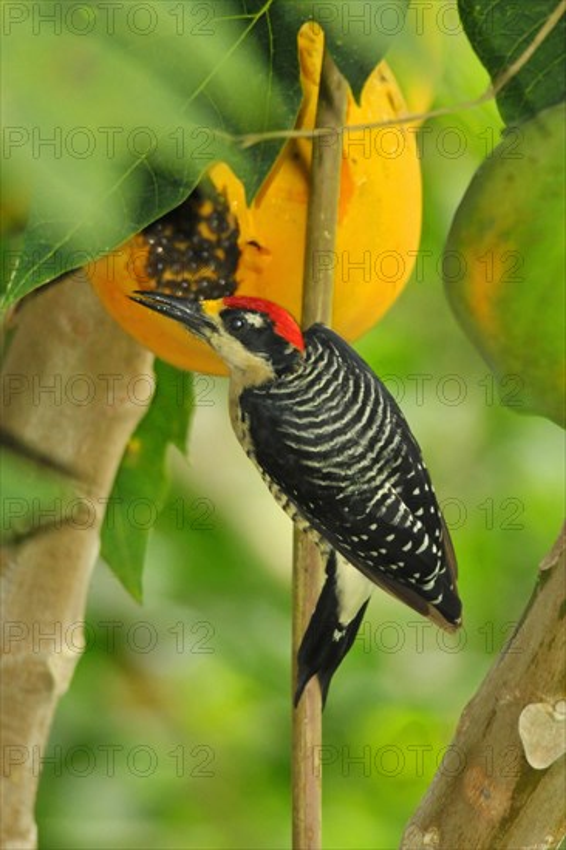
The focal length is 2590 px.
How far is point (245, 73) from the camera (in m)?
0.92
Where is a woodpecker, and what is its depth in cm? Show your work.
Position in the image: (331, 467)
Endpoints: (242, 297), (443, 628)
Size in the image = sqrt((443 - 242)^2 + (628 - 297)^2) = 387 px
Actual size: about 12.7 cm
Depth = focal length * actual size / size in the image = 2590 * 12.7 / 387 = 85.0 cm
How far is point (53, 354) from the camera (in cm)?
113.7
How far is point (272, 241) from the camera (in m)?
0.93
